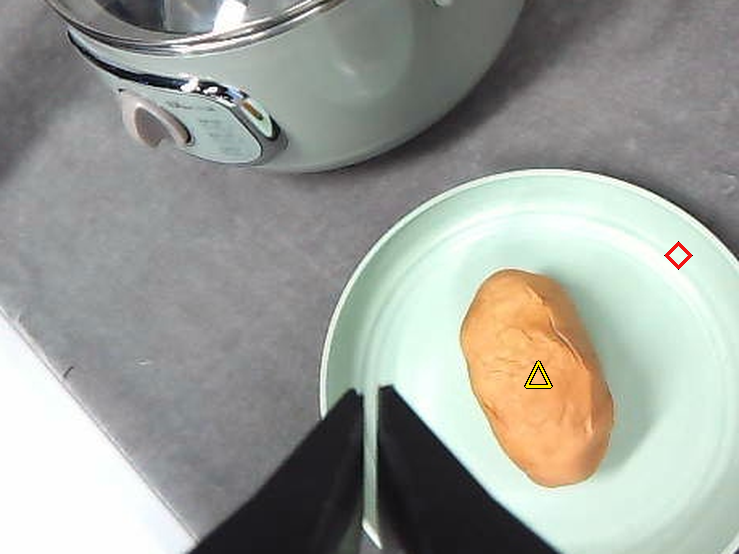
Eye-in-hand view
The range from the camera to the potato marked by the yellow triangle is 298 mm.
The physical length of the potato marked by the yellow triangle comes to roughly 92 mm.
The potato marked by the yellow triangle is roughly 53 mm across.
